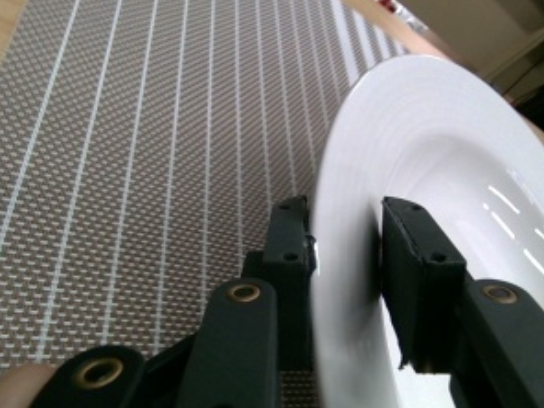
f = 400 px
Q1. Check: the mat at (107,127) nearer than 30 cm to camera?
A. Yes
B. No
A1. A

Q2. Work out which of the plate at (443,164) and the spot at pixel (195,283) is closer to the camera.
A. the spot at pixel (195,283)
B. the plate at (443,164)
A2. A

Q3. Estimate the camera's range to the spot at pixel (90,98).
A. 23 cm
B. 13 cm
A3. B

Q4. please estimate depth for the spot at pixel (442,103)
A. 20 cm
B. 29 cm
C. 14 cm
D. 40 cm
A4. C

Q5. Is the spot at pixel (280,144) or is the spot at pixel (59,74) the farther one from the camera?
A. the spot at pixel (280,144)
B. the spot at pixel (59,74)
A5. A

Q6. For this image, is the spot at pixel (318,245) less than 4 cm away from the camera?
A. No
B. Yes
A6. A

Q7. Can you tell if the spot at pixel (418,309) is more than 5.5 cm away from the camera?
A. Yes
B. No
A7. A

